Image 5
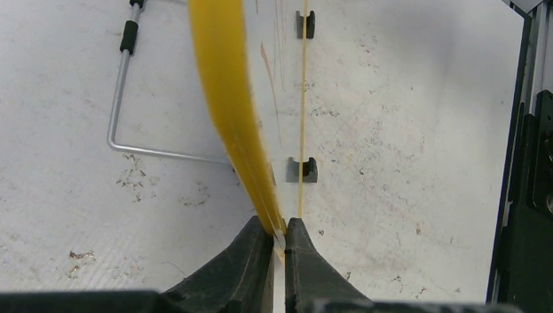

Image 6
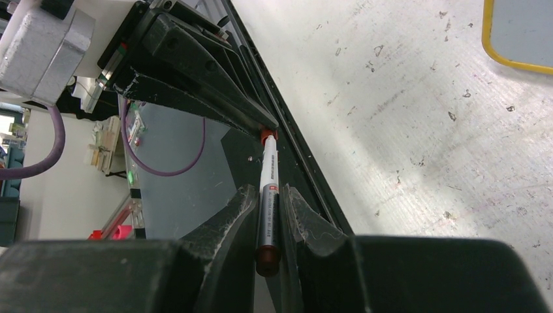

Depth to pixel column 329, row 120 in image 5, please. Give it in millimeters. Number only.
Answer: 378
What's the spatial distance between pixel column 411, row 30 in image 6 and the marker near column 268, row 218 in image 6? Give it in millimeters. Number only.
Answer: 304
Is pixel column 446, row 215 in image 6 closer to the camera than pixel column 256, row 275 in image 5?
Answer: nope
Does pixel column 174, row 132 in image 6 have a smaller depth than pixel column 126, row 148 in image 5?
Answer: nope
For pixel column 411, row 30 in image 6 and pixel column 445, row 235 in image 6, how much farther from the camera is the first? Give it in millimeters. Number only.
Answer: 52
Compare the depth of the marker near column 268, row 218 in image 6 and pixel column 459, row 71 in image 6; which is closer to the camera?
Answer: marker near column 268, row 218 in image 6
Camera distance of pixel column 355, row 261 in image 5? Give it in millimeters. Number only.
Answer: 331
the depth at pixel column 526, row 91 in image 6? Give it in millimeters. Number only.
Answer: 240
